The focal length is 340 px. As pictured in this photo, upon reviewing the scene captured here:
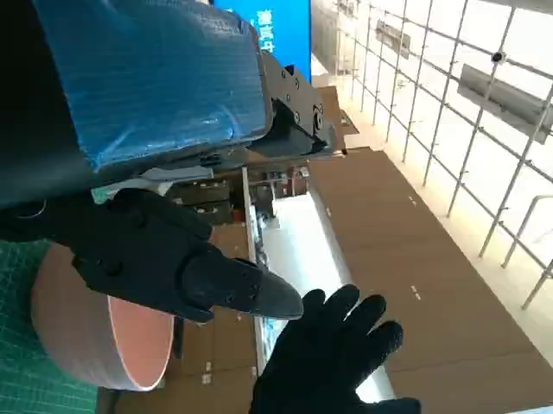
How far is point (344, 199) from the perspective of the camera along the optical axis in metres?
3.41

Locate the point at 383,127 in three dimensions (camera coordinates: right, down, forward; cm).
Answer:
(161.3, -123.1, 505.8)

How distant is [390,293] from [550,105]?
2036 millimetres

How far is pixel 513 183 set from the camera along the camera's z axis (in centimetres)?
310.5

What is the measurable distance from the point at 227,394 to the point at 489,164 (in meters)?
3.21

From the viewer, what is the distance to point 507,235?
3.23 m

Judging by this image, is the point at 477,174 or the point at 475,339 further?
the point at 477,174

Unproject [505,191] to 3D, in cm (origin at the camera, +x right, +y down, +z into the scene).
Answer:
(219.5, -17.5, 319.7)

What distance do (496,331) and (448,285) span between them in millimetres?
424

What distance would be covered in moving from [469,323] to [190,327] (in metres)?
1.94

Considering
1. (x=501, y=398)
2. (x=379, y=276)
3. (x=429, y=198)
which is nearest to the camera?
(x=501, y=398)

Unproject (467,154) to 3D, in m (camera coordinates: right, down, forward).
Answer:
(2.063, -0.588, 3.622)

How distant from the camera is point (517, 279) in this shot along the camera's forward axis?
293.4 cm

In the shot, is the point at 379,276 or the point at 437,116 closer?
the point at 379,276

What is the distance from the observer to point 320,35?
546.5cm

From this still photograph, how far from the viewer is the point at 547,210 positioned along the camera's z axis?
111.79 inches

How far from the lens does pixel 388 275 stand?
2.68 m

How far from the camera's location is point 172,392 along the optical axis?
2034 millimetres

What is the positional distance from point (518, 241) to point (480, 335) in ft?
4.24

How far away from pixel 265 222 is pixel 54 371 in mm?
3304

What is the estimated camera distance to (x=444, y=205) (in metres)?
3.82

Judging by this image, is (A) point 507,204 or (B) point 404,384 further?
(A) point 507,204

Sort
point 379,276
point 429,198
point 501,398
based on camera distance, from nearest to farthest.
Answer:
point 501,398, point 379,276, point 429,198
